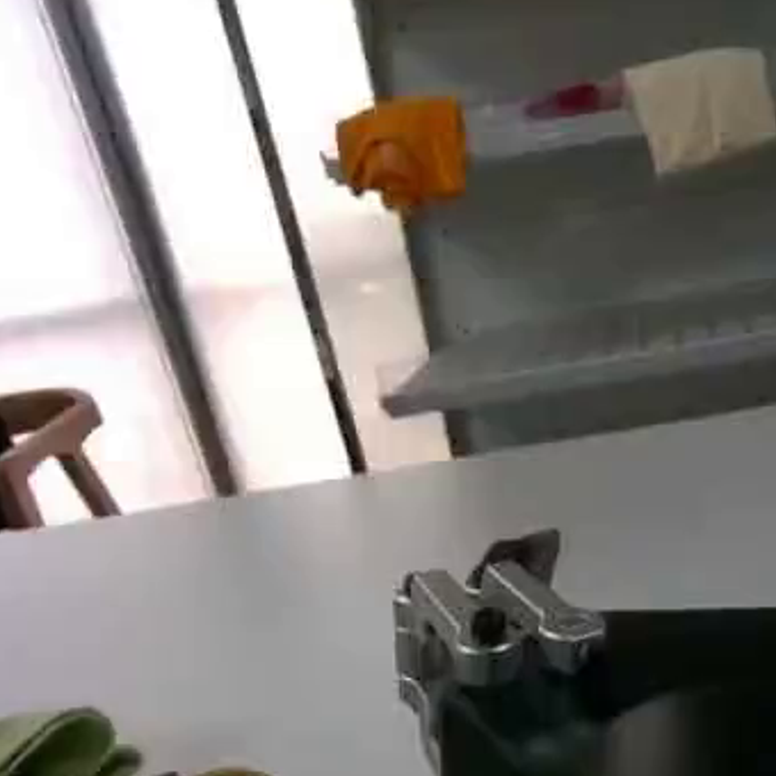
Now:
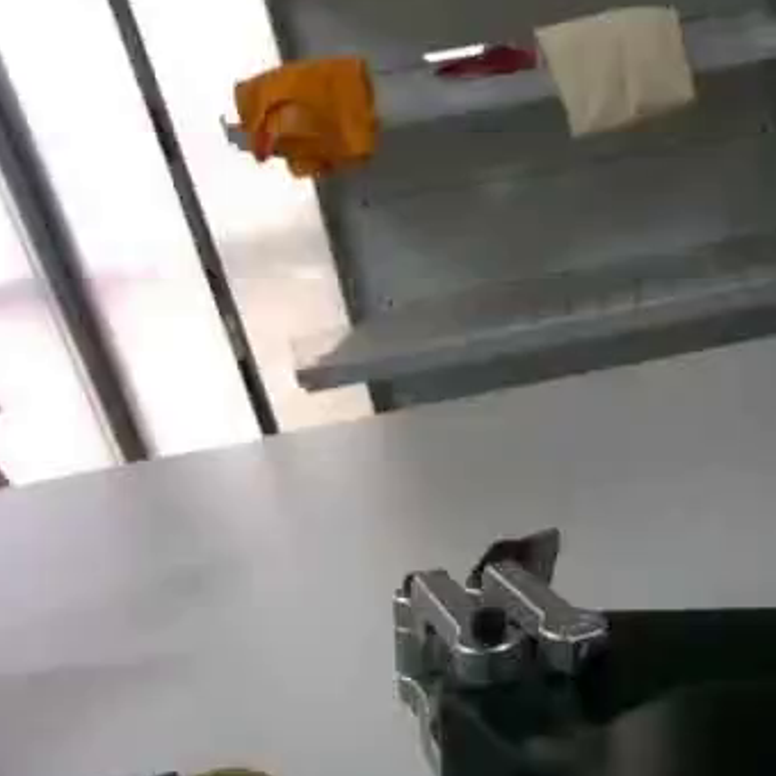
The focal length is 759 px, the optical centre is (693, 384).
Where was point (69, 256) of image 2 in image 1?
[171, 279]
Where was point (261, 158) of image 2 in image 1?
[357, 192]
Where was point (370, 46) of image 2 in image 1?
[461, 87]
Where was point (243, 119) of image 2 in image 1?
[342, 156]
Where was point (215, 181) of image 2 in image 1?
[307, 210]
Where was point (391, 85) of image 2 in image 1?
[481, 123]
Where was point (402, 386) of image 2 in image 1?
[475, 412]
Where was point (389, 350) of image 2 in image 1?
[464, 380]
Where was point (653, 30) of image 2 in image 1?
[739, 70]
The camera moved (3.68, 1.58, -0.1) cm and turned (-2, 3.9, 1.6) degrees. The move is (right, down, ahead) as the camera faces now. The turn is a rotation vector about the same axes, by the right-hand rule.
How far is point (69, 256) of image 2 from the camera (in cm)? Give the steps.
In image 1: (171, 279)
Lens distortion: too large to triangulate
Depth ≈ 166.9 cm
